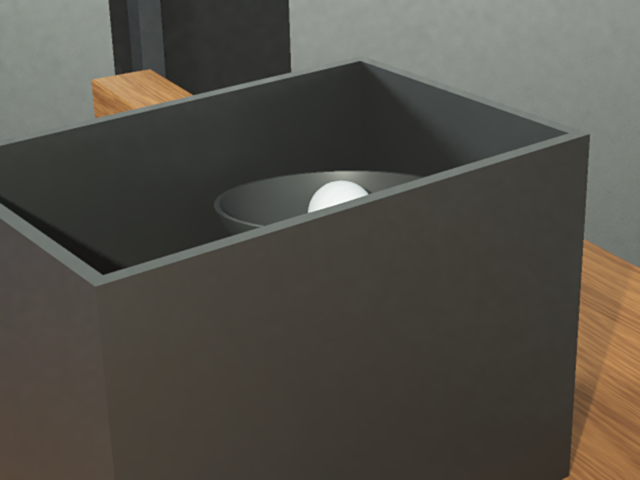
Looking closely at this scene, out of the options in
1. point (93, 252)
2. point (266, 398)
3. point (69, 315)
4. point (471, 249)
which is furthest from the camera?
point (93, 252)

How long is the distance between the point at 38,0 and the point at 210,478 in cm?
417.8

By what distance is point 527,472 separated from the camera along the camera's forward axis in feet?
2.593

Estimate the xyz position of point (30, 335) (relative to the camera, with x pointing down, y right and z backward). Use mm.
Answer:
(46, -139, -647)

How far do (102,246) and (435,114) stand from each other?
0.708 ft

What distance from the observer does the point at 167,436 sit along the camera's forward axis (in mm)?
617

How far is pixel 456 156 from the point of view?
81.3 cm

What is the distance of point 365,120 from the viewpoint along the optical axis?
87.9 centimetres

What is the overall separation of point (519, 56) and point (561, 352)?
316.5cm

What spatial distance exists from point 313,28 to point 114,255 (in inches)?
136.00

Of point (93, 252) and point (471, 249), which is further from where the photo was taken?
point (93, 252)

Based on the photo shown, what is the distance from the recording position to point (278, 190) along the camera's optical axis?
826mm

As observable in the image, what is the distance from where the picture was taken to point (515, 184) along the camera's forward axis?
0.705m

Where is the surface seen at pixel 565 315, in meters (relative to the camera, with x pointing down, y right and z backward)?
(0.043, 0.140, -0.765)

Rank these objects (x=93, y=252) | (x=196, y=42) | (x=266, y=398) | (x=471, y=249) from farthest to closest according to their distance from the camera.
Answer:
(x=196, y=42)
(x=93, y=252)
(x=471, y=249)
(x=266, y=398)

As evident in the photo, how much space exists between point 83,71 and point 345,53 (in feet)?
2.482

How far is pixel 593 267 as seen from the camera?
108.7cm

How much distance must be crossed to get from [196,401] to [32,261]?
0.099 metres

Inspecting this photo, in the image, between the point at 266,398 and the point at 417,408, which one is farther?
the point at 417,408

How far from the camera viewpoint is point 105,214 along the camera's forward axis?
78.7 centimetres

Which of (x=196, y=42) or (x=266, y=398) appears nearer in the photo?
(x=266, y=398)

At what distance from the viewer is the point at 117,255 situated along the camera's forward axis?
2.629 feet

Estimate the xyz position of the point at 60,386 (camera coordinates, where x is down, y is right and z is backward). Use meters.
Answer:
(0.069, -0.122, -0.632)
